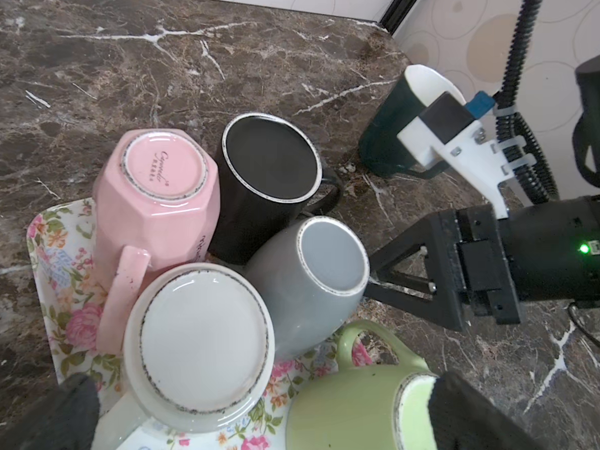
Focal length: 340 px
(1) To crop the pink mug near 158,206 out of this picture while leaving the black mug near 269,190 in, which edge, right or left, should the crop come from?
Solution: left
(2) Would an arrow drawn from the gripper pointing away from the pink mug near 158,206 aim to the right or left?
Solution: right
